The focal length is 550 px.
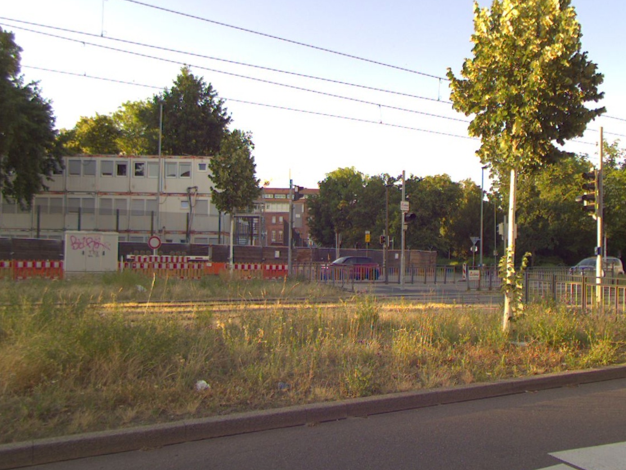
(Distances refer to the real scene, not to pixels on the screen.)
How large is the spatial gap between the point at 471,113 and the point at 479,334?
3624 millimetres

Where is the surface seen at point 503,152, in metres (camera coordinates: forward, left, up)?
(8.76, -3.06, 1.27)

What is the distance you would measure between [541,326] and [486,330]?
2.94 feet

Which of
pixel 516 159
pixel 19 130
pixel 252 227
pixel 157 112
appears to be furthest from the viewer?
pixel 157 112

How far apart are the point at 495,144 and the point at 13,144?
35.6 m

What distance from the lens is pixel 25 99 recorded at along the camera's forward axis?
3569 cm

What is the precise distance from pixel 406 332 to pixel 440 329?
0.81 meters

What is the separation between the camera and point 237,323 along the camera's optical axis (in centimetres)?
773

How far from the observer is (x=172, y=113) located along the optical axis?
52.3m

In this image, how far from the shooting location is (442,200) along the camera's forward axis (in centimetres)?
5119

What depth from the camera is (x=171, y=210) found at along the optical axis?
43245mm

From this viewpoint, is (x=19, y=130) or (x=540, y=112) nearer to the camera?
(x=540, y=112)

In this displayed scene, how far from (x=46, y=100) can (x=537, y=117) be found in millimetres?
37710

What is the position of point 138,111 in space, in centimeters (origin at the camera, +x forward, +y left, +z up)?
(5533, 1709, 1171)

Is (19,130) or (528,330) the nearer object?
(528,330)

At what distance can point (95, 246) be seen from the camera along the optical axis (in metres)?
25.2

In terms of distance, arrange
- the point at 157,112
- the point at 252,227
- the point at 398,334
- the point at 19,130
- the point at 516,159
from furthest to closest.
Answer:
the point at 157,112
the point at 252,227
the point at 19,130
the point at 516,159
the point at 398,334

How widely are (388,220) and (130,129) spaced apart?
107 feet

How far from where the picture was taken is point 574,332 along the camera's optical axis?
8329 mm

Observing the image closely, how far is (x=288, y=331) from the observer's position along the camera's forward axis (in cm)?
836

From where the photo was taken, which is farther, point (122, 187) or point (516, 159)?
point (122, 187)

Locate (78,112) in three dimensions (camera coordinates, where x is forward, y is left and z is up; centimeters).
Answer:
(6575, 2727, 1371)

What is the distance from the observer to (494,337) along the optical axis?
7.50 m
